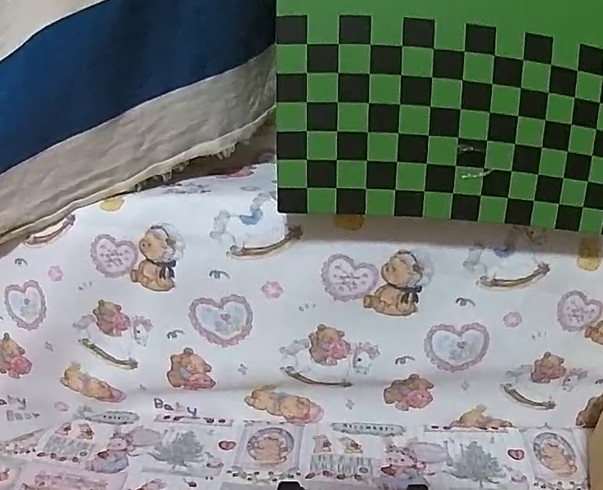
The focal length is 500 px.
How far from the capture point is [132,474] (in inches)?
9.93

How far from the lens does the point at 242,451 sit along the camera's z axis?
0.272 meters

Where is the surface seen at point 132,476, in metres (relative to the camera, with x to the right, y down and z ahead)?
(-0.100, 0.126, 0.252)

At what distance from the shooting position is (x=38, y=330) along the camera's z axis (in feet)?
0.943

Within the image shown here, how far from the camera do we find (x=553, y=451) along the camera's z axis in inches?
10.15

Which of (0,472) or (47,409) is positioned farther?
(47,409)

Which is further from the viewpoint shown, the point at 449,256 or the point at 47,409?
the point at 47,409

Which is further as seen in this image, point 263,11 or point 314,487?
point 263,11

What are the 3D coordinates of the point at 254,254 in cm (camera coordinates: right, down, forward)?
(-2.5, 0.5, 26.2)

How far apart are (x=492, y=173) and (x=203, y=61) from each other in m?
0.161

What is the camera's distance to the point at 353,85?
208 mm

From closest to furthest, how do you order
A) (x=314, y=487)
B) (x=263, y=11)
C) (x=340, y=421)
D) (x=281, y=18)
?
(x=281, y=18), (x=314, y=487), (x=263, y=11), (x=340, y=421)

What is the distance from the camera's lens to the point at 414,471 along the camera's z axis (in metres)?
0.250

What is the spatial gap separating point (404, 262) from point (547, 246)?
78 millimetres

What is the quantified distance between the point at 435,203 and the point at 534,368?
12.4cm

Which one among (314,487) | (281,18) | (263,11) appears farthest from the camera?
(263,11)

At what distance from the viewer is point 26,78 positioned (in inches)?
8.89

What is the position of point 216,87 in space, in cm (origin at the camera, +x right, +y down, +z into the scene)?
(-4.8, -9.1, 27.4)

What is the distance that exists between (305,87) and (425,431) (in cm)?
20.8

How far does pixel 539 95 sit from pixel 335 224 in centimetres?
11.7

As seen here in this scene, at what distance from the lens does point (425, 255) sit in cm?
25.3

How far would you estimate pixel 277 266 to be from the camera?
10.31 inches

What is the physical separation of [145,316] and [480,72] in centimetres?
21.8
